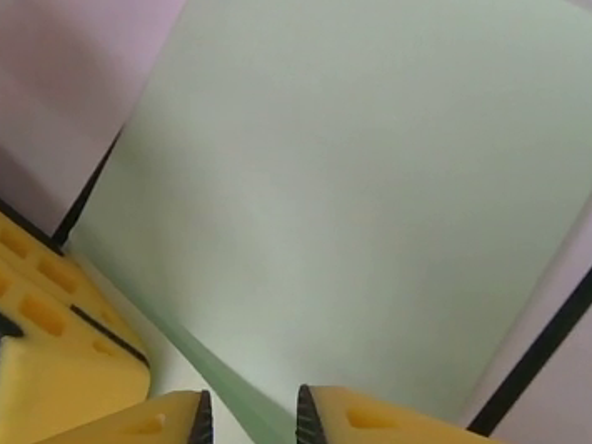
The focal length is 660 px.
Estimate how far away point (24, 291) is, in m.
0.126
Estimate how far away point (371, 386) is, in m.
0.133
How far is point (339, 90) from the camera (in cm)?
14.1
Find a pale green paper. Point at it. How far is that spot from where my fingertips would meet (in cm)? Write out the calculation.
Where the fingertips would meet: at (255, 423), depth ≈ 9.3 cm
Pale green paper: at (377, 127), depth ≈ 13.8 cm
Forward = object depth − fingertip depth = 13.8 − 9.3 = 4.5 cm
Right of the fingertips ≈ 2.6 cm
Down from the fingertips ≈ -4.5 cm
Total distance = √(forward² + right² + down²) = √(4.5² + 2.6² + (-4.5)²) = 6.9 cm
